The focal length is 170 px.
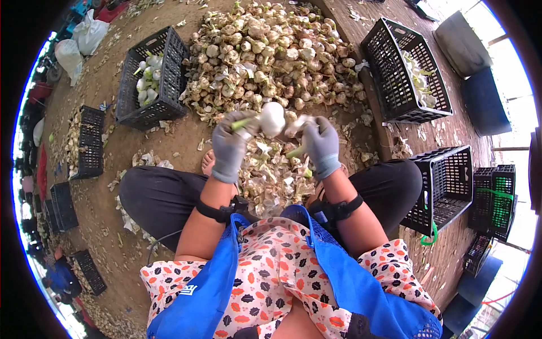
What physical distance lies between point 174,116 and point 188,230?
0.629 meters

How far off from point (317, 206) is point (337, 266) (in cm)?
17.9

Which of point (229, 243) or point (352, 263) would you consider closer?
point (352, 263)

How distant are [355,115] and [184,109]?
0.818m

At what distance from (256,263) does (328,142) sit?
25.2cm

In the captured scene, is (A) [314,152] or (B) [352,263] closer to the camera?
(B) [352,263]

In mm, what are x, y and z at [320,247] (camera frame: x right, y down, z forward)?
(56, 104, 215)

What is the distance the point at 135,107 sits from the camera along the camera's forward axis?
61.8 centimetres

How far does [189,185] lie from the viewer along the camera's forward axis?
1.327 feet

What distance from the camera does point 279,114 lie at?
0.301 m

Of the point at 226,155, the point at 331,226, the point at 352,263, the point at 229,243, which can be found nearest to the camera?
the point at 352,263

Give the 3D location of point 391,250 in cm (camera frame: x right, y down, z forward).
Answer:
(20.8, 14.6, 24.7)

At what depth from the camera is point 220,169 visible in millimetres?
302

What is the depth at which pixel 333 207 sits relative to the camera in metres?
0.337

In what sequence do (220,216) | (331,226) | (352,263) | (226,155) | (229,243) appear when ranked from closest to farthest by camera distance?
(352,263), (229,243), (226,155), (220,216), (331,226)

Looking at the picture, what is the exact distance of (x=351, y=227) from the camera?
0.327 metres

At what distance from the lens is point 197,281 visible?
0.544ft

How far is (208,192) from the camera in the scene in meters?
0.315

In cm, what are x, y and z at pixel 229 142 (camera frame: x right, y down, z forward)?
(-8.2, -4.8, 28.1)

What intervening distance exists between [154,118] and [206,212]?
651 mm

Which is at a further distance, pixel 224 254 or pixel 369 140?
pixel 369 140

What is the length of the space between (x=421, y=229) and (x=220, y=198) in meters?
0.725

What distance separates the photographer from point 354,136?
2.473 feet
